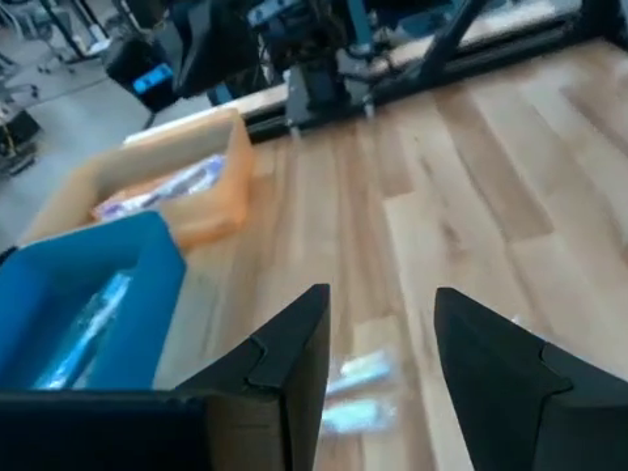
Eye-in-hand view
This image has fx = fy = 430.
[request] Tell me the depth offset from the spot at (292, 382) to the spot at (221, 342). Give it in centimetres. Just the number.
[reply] 30.9
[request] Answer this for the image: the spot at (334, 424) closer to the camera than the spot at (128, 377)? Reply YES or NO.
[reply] YES
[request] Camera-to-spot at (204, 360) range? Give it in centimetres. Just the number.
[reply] 36.5
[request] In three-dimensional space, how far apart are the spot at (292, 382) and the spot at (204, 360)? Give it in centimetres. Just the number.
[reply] 32.4
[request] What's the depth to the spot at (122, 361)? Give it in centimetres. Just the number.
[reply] 33.5
